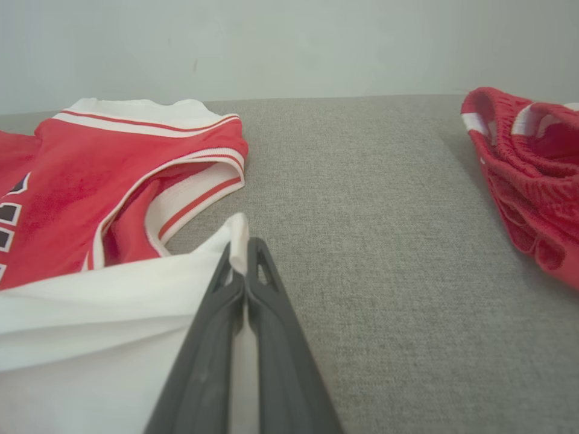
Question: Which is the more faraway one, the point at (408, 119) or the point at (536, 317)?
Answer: the point at (408, 119)

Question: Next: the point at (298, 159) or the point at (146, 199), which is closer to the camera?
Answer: the point at (146, 199)

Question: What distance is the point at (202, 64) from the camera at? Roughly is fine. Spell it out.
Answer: four hundred thirty-eight millimetres

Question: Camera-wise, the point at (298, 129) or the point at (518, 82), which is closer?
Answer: the point at (298, 129)

